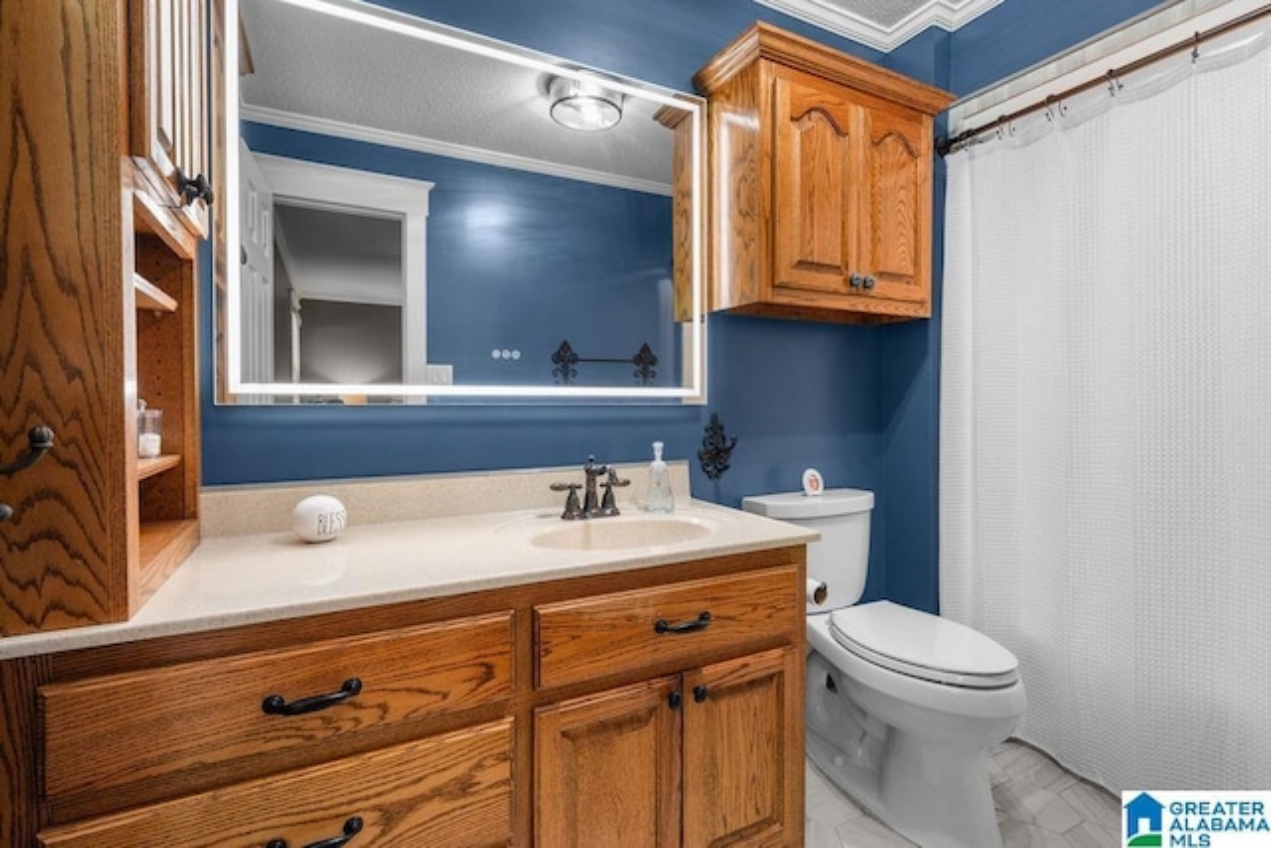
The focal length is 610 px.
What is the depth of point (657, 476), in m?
1.60
